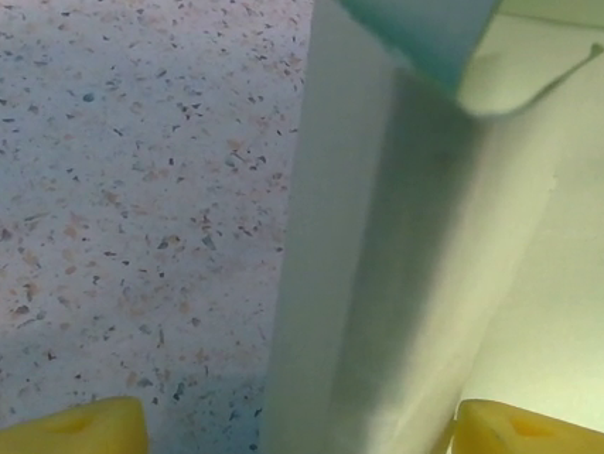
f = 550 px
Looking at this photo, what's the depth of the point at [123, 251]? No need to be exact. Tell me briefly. 141 mm or so.
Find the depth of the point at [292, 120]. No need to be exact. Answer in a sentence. It's 178 mm away.
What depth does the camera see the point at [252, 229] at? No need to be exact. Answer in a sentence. That's 155 mm.
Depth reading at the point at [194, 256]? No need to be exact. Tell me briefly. Maybe 146 mm.
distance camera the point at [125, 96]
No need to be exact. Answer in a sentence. I'd say 164 mm.
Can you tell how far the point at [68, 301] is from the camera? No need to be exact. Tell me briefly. Around 131 mm.
